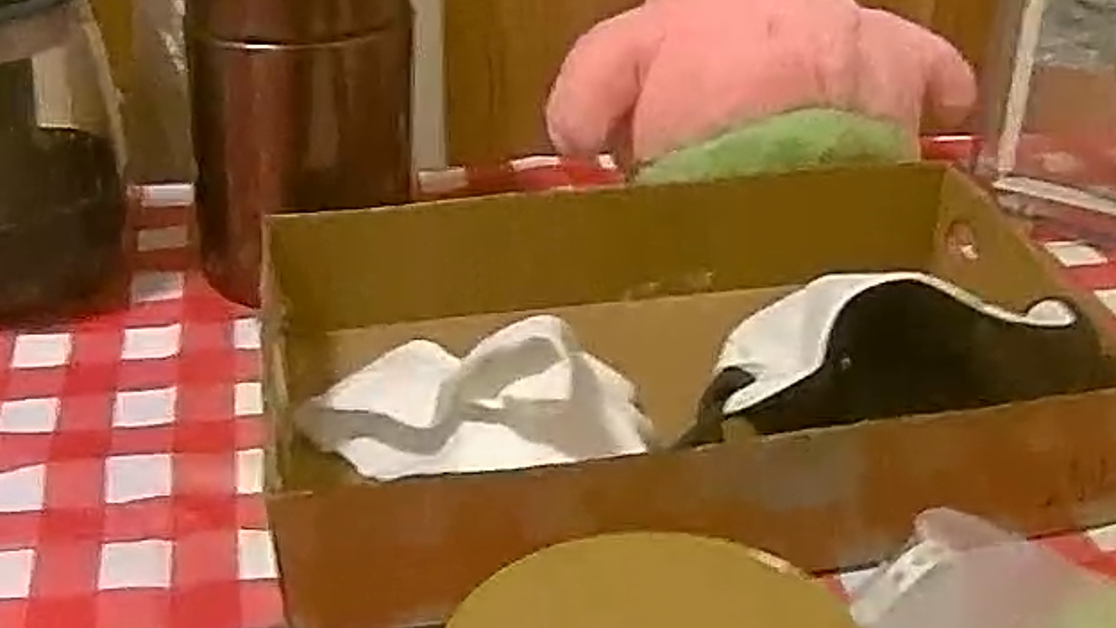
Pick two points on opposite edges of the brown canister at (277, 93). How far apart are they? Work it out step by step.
Real span ≈ 10.5 cm
Opposite edges: (190, 96), (411, 89)
Span in pixels = √((411 - 190)² + (96 - 89)²) = 221 px
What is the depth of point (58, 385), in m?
0.57
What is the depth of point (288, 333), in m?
0.60
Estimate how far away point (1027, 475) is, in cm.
47.6
